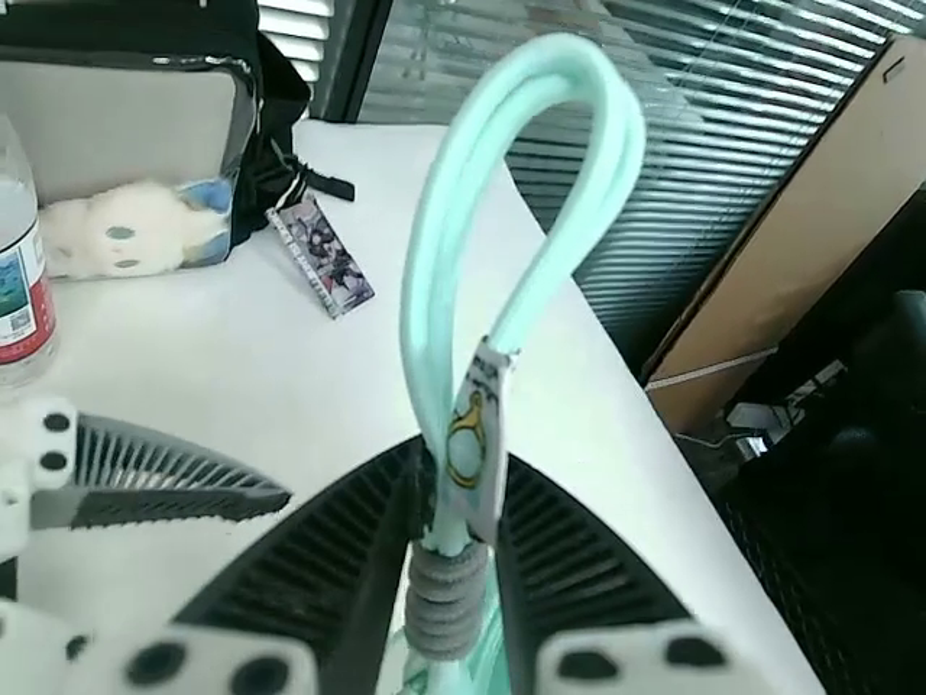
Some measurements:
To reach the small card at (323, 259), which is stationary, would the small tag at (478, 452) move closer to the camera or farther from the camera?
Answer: farther
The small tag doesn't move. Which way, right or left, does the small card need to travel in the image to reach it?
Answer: right
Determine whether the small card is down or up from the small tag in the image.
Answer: up
